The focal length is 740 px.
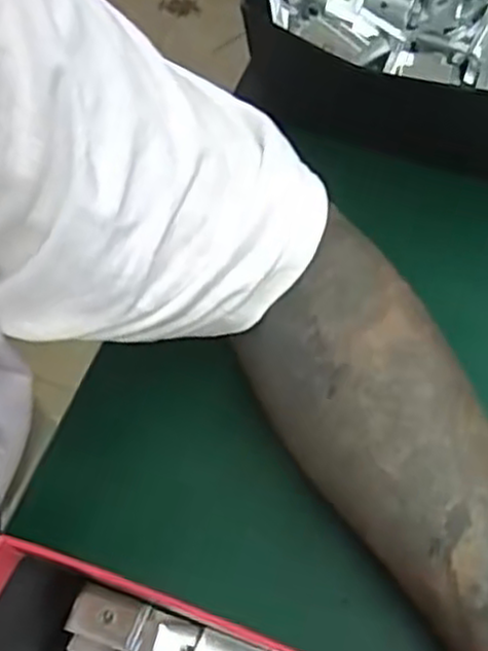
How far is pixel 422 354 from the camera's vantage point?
0.961ft

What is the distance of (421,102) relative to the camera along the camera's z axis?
356 millimetres

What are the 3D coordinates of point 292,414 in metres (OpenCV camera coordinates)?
(0.022, 0.038, 0.318)

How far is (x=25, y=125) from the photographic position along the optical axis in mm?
221

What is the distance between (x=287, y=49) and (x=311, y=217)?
0.396 feet

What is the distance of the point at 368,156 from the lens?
1.393 feet

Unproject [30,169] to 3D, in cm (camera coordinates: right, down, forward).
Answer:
(-6.0, -4.5, 22.7)

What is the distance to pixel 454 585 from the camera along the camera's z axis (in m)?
0.264

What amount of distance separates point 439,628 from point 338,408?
0.306ft

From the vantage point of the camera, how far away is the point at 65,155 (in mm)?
229

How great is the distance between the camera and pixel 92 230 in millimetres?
244

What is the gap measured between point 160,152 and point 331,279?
0.088 meters

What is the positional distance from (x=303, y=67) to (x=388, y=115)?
0.165ft

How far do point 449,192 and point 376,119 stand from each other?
0.191ft

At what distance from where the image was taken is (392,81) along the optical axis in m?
0.351

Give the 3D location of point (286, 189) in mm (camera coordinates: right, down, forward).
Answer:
(19, -55, 305)

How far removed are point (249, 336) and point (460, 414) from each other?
9.7 cm

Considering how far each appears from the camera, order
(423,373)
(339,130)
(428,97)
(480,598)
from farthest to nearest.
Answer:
(339,130), (428,97), (423,373), (480,598)

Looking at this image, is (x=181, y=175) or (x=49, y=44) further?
(x=181, y=175)

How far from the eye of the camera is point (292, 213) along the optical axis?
303 mm

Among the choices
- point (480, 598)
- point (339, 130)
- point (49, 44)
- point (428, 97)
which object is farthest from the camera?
point (339, 130)

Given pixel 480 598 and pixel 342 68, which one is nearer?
pixel 480 598
